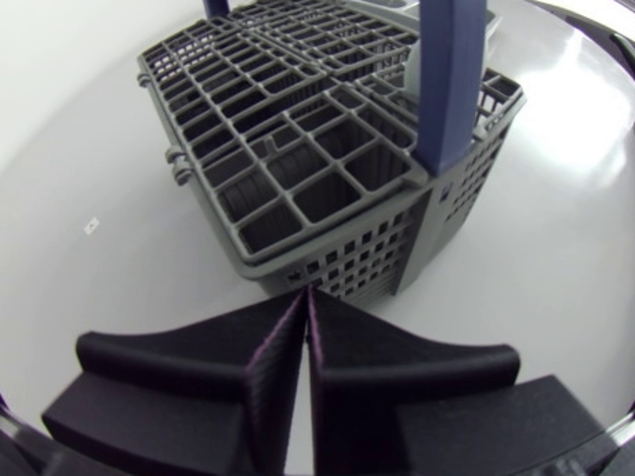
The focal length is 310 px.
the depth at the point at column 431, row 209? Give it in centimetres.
11.7 cm
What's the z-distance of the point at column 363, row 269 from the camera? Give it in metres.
0.139 m
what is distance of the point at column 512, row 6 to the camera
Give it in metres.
0.487 m
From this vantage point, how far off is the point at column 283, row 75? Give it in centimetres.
13.0 cm
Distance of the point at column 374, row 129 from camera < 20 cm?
yes
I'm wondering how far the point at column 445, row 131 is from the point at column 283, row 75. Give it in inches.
3.2 in
